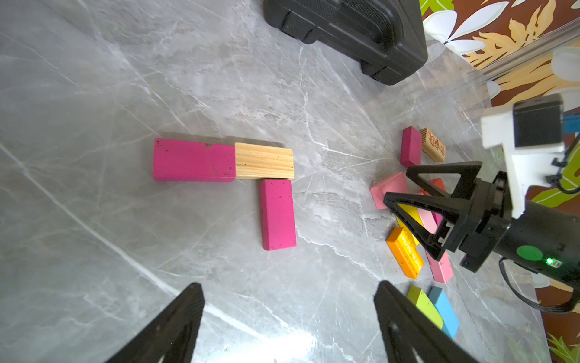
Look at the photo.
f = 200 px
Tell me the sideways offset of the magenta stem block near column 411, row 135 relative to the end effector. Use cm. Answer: About 20 cm right, I think.
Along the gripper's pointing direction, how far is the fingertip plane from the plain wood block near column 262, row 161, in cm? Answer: Roughly 11 cm.
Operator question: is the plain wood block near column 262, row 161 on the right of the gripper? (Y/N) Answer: N
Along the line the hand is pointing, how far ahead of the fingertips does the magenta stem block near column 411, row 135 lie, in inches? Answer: About 10 in.
